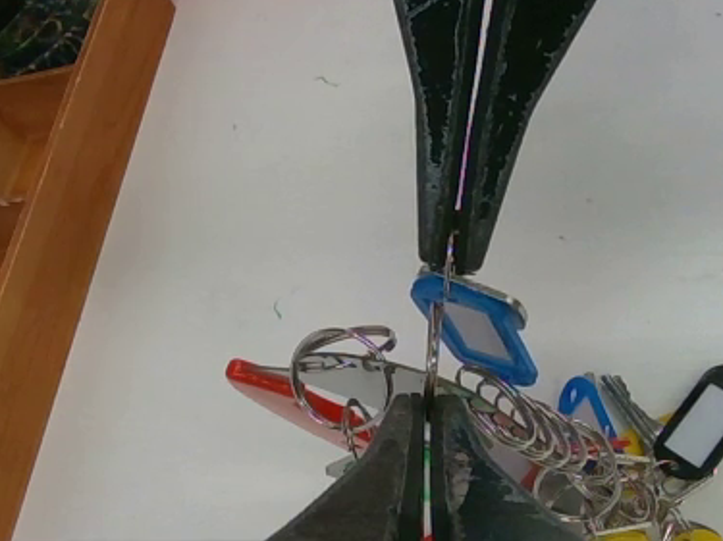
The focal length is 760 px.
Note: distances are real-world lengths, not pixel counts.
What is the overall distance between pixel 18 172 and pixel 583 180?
0.347 meters

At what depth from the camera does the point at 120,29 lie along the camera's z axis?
1.498 feet

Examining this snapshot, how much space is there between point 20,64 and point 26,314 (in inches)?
6.33

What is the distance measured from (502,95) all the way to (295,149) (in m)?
0.294

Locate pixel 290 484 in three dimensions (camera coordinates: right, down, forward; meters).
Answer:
(-0.029, 0.090, 0.316)

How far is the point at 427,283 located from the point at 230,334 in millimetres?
237

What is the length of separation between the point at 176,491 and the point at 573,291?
7.66 inches

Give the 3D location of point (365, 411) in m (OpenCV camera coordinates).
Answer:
(0.001, 0.030, 0.158)

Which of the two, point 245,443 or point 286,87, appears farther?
point 286,87

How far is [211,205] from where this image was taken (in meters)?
0.411

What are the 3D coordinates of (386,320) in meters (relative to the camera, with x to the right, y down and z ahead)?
(0.012, 0.022, 0.332)

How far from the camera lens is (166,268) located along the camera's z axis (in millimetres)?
404

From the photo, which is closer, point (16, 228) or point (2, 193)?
point (16, 228)

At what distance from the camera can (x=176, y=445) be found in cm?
35.0

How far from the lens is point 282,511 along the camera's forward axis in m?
0.312

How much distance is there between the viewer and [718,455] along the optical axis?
24.2cm

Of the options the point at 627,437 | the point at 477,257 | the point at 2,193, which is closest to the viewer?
the point at 477,257

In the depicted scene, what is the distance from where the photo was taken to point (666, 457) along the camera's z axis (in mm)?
249

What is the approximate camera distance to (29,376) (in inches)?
15.09

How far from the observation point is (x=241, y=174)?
412 millimetres

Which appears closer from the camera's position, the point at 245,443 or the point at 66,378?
the point at 245,443

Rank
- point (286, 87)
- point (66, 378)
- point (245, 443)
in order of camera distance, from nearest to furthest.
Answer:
point (245, 443) → point (66, 378) → point (286, 87)

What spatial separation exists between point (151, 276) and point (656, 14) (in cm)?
28.2
